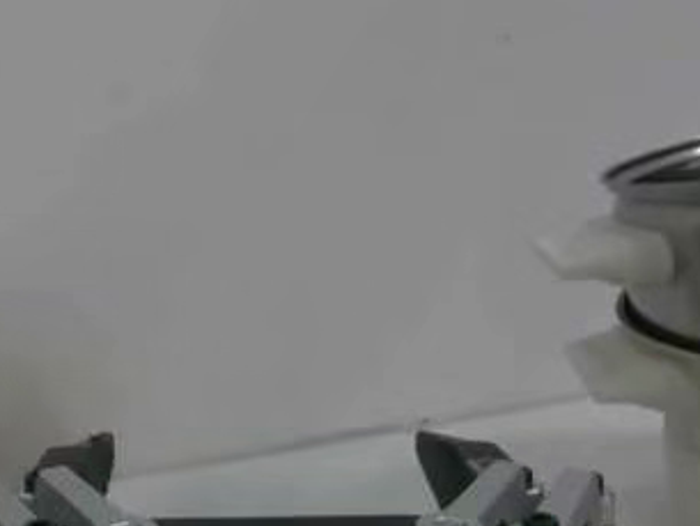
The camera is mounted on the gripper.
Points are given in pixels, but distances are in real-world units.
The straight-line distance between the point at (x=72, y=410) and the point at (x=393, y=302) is 33 centimetres.
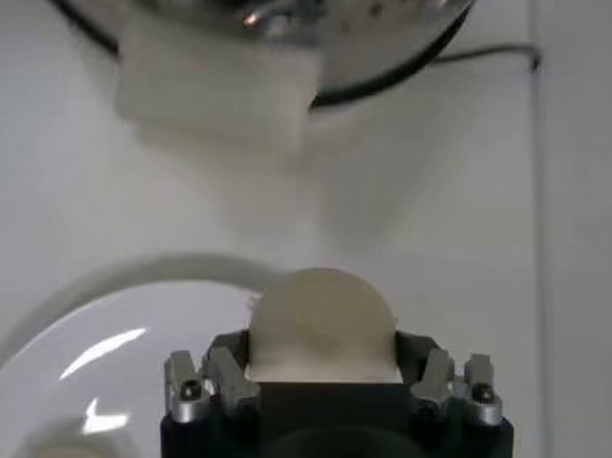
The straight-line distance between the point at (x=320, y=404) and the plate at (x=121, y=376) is 25 centimetres.
